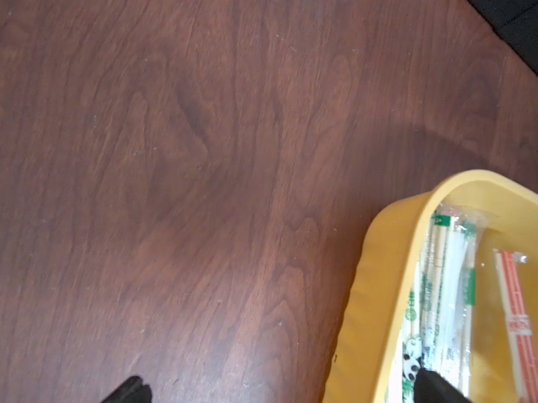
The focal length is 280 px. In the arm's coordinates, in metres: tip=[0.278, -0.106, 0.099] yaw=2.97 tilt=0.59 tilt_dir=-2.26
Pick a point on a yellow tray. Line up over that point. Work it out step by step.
Yellow tray: pixel (532, 226)
Where the gripper would land: (244, 309)
Error right in the image ~ 0.189 m
Error up in the image ~ 0.047 m
Image right, in the arm's axes = (cos(yaw), sin(yaw)) = (cos(2.97), sin(2.97)) = (-0.985, 0.171)
Image up, in the arm's axes = (-sin(yaw), cos(yaw)) = (-0.171, -0.985)
Move = error right * image right + error up * image up = 0.189 * (-0.985, 0.171) + 0.047 * (-0.171, -0.985) = (-0.194, -0.014) m
New position = tip + move = (0.278, -0.106) + (-0.194, -0.014) = (0.084, -0.120) m
Distance to move = sqrt((-0.194)**2 + (-0.014)**2) = 0.195 m
Lined up already (within 0.02 m)? 0.195 >= 0.02, so no
